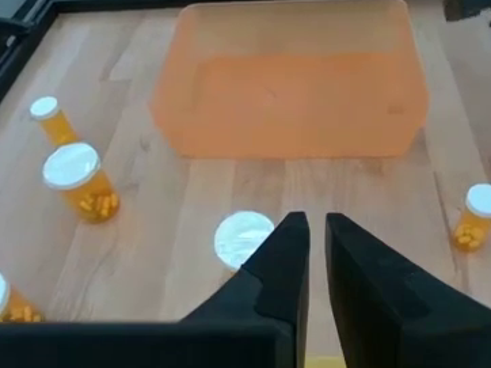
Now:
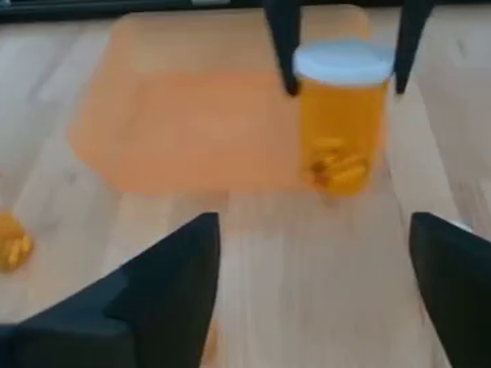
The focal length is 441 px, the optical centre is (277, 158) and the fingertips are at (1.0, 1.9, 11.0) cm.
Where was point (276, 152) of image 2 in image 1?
[329, 123]
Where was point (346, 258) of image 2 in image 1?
[388, 216]
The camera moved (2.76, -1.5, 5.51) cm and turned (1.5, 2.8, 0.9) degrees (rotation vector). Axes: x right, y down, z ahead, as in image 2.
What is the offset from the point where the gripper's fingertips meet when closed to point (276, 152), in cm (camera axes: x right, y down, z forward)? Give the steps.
Same point in image 1: (329, 123)
Lens distortion: small
Corrected for the turn = (329, 123) rotated by (-1.5, -2.8, -0.9) degrees = (307, 134)
Shift in x = 307 - 276 = 31 px
Pixels from centre = 307 - 277 = 30 px
Depth = (focal length * move right - pixels from centre * move ahead) / shift = (441 * 2.76 - 30 * 5.51) / 31 = (1217.16 - 165.3) / 31 = 1051.86 / 31 = 33.9 cm
Right of the camera = (x - centre x) * depth / focal length = (276 - 277) * 33.9 / 441 = -0.1 cm
Down from the camera = (y - centre y) * depth / focal length = (152 - 158) * 33.9 / 441 = -0.5 cm
Offset = (right, down, depth) - fingertips = (-0.1, -0.5, 33.9) - (1.0, 1.9, 11.0) = (-1.1, -2.4, 22.9) cm
Between the fingers? no
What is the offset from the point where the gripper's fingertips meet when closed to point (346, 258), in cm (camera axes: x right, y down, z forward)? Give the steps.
Same point in image 1: (388, 216)
Lens distortion: small
Corrected for the turn = (388, 216) rotated by (-1.5, -2.8, -0.9) degrees = (367, 226)
Shift in y = 226 - 258 = -32 px
Pixels from centre = 226 - 158 = 68 px
Depth = (focal length * move down - pixels from centre * move ahead) / shift = (441 * (-1.5) - 68 * 5.51) / (-32) = (-661.5 - 374.68) / (-32) = -1036.18 / (-32) = 32.4 cm
Right of the camera = (x - centre x) * depth / focal length = (346 - 277) * 32.4 / 441 = 5.1 cm
Down from the camera = (y - centre y) * depth / focal length = (258 - 158) * 32.4 / 441 = 7.3 cm
Offset = (right, down, depth) - fingertips = (5.1, 7.3, 32.4) - (1.0, 1.9, 11.0) = (4.1, 5.4, 21.4) cm
Between the fingers? no
